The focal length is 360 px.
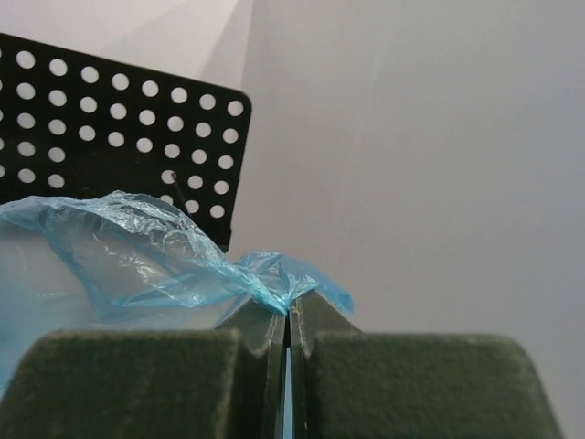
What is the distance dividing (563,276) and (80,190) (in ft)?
2.435

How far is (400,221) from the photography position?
2.233 feet

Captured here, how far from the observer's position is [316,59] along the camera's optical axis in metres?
0.780

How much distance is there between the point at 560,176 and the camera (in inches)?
19.85

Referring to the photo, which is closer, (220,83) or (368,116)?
(368,116)

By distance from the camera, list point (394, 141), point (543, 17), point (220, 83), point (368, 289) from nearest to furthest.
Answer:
point (543, 17)
point (394, 141)
point (368, 289)
point (220, 83)

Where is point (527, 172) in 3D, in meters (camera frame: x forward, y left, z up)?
(0.531, -0.351, 0.076)

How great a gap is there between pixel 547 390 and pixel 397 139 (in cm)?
47.2

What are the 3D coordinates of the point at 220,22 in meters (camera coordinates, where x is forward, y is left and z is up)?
(0.851, 0.172, 0.480)

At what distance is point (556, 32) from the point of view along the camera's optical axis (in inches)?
19.54

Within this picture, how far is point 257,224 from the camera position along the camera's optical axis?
3.209ft

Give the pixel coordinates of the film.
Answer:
(137,256)

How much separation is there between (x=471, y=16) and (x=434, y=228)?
34.6cm

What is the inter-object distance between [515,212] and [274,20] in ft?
2.234

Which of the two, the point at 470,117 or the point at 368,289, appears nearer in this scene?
the point at 470,117

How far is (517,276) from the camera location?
55.3 cm

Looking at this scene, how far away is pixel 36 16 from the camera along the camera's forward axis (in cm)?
77.7

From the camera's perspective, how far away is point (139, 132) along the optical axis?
0.550 m
